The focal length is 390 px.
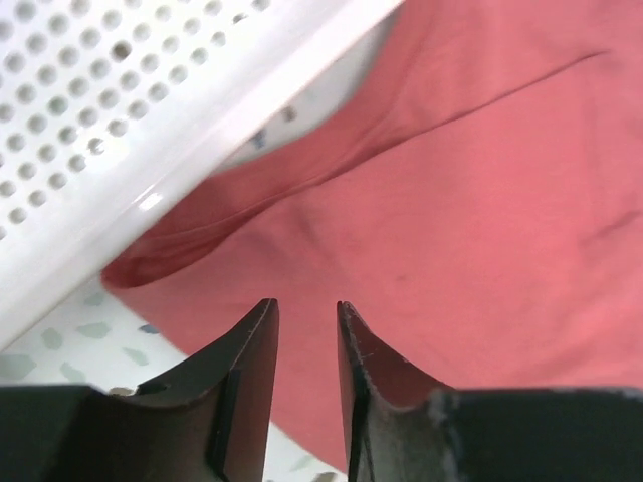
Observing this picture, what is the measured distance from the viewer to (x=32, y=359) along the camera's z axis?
187mm

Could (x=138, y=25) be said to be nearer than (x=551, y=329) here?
Yes

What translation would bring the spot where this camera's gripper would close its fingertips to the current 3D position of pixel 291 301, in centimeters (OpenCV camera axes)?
(-1.0, 0.5, 5.4)

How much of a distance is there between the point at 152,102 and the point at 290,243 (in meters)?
0.088

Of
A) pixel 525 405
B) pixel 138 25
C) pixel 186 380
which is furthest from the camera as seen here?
pixel 138 25

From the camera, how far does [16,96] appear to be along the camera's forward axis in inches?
6.13

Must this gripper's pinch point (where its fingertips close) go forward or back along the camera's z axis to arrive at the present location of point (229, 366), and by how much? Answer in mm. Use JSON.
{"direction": "back", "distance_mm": 64}

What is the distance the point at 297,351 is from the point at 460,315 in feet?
0.306

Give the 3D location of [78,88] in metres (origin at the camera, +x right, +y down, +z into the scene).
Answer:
(-0.102, -0.064, 0.159)

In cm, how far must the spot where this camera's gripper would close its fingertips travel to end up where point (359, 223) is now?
6.5

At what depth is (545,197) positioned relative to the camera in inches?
8.34

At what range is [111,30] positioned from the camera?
0.156 m

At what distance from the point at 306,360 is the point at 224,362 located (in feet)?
0.428

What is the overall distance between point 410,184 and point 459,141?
0.033m

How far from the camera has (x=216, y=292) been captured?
195 millimetres

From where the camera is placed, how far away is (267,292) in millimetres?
199

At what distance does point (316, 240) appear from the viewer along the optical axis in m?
0.197

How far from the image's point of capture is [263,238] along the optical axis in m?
0.193

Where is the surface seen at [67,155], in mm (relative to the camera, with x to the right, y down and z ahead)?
(-110, -38, 164)

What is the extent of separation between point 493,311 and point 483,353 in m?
0.027

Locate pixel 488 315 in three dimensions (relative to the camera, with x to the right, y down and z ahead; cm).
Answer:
(9.2, 4.1, 22.4)

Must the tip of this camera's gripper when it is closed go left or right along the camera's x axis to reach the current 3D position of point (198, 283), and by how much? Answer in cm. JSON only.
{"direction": "left", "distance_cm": 5.6}

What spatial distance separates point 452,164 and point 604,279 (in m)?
0.124

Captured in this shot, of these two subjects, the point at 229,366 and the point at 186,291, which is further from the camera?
the point at 186,291

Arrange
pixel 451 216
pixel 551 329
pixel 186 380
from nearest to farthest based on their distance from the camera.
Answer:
pixel 186 380
pixel 451 216
pixel 551 329

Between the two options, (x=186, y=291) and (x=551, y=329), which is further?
(x=551, y=329)

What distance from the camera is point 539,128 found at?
201 millimetres
